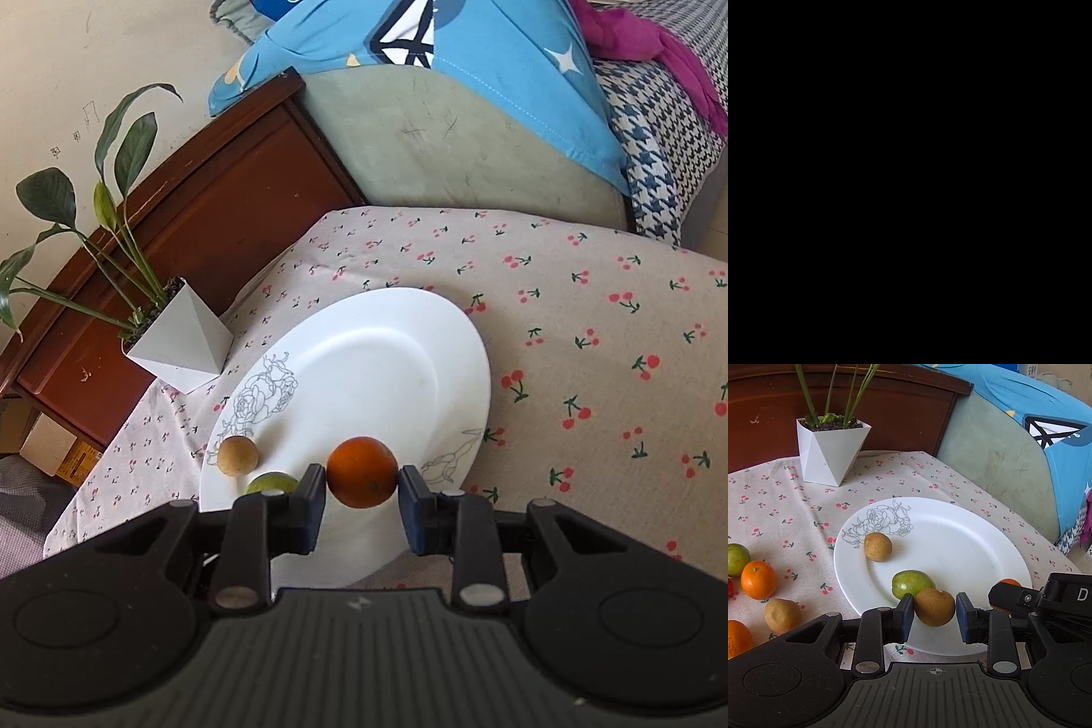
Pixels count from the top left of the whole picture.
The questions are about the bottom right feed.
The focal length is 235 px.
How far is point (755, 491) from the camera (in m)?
0.239
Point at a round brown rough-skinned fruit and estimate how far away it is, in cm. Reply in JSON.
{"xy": [935, 607], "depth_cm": 13.7}
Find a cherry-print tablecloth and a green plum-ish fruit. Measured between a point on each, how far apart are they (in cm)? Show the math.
Cherry-print tablecloth: at (763, 501), depth: about 23.2 cm
Green plum-ish fruit: at (912, 583), depth: about 18.3 cm
Difference across the image: about 21.4 cm
Depth difference = 23.2 - 18.3 = 4.9 cm
Distance = sqrt(difference across the image^2 + depth difference^2) = sqrt(21.4^2 + 4.9^2) = 22.0 cm
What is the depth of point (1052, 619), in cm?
9.0
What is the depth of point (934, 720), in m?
0.041
